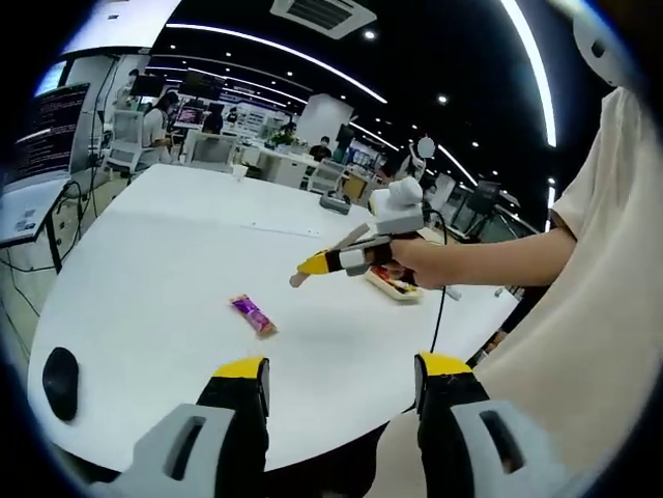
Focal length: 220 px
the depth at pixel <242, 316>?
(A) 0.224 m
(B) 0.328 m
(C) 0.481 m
(B)
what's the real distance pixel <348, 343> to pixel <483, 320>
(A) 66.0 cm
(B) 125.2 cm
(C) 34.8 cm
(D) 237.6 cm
(A)
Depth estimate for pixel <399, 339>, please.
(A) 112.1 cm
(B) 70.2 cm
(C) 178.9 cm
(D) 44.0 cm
(D)
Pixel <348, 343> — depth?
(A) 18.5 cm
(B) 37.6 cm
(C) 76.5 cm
(B)
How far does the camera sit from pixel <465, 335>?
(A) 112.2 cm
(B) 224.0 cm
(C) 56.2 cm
(C)
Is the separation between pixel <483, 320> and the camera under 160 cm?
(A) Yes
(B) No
(A)
